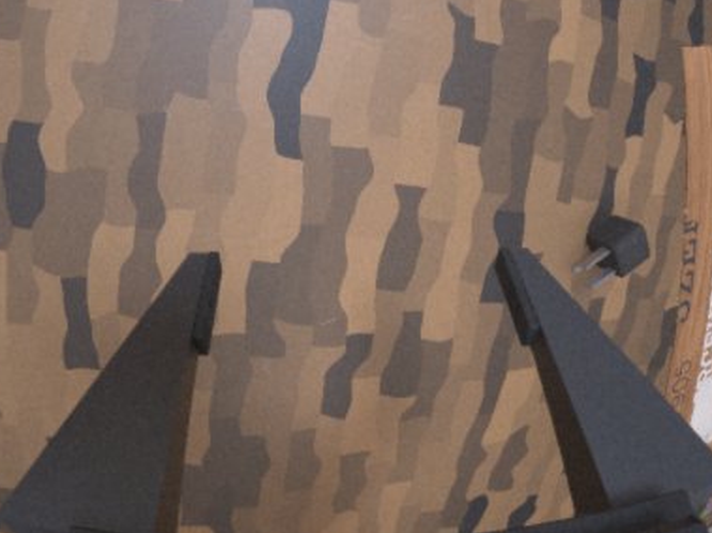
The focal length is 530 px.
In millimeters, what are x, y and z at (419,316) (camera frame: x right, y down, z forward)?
(31, 24, 258)

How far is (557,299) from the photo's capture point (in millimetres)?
105

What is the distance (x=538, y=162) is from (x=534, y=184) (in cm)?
1.1

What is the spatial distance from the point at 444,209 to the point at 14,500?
0.692ft

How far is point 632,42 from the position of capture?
9.44 inches

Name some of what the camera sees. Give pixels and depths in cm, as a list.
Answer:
- charger (615, 248): 24.3 cm

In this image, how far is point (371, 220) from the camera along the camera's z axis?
0.24m

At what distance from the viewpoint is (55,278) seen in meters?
0.21

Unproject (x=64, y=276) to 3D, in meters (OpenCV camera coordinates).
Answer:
(-0.129, 0.007, 0.212)

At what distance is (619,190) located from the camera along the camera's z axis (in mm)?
265

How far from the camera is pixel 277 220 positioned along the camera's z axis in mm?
226

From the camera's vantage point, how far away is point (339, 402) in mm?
263

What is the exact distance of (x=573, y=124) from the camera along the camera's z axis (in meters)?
0.25

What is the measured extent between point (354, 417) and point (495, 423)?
0.281 feet
